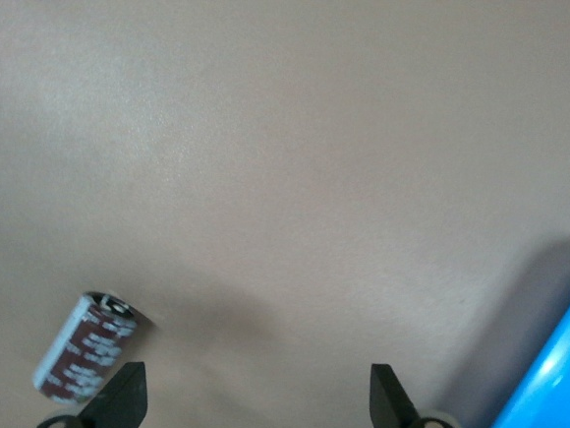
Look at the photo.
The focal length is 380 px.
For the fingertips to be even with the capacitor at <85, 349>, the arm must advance 1 cm.
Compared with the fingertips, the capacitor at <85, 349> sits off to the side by 8 cm to the left.
